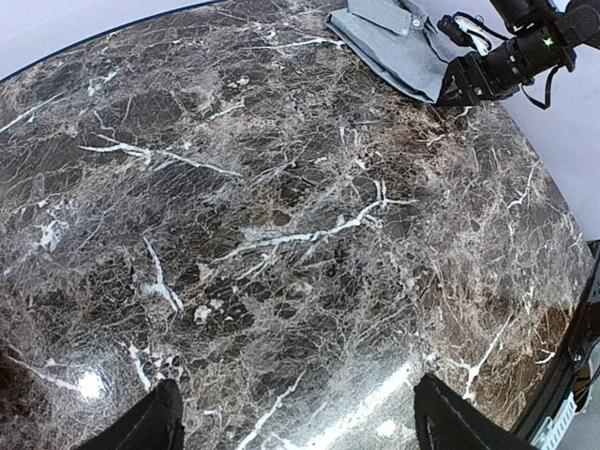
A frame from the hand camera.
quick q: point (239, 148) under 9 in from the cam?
No.
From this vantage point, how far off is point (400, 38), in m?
0.422 m.
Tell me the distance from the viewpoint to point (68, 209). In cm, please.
24.7 cm.
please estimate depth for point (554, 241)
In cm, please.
40.4 cm.
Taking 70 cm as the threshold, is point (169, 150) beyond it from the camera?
No.
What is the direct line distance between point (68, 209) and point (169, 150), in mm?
113 mm.
